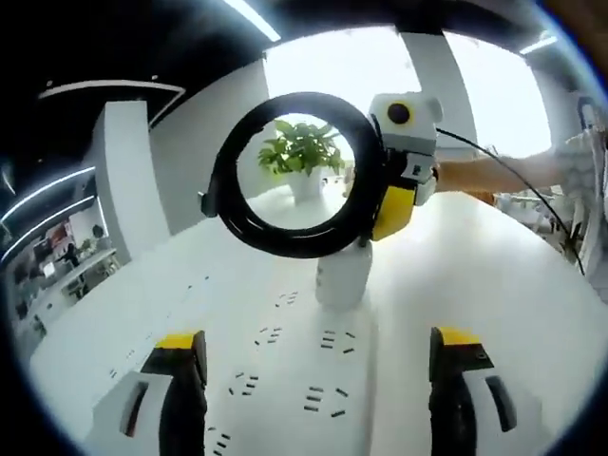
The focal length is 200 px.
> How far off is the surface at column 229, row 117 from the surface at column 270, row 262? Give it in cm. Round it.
Approximately 249 cm.
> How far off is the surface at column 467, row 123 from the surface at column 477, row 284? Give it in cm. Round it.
Approximately 241 cm.
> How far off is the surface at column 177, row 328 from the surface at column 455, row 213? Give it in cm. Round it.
Approximately 57 cm.
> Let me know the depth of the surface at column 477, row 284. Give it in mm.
Roughly 170 mm from the viewpoint.
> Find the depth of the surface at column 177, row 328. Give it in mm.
186 mm from the camera.
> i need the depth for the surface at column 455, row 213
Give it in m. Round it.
Roughly 0.39 m.
